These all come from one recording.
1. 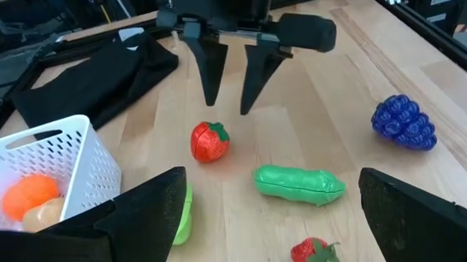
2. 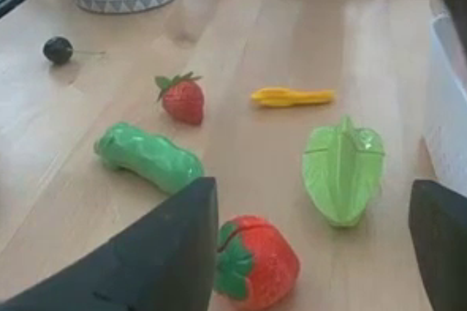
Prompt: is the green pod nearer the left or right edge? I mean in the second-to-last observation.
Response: Right.

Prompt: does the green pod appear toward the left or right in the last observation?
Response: Left.

